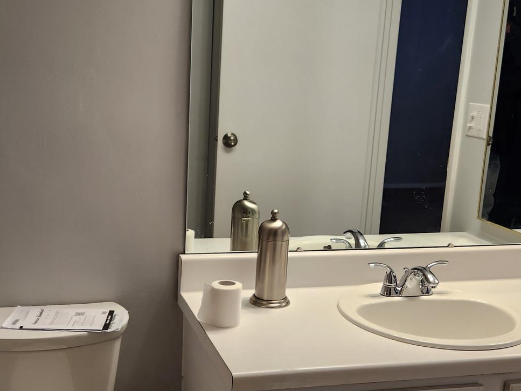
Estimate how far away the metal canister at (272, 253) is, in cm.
190.1
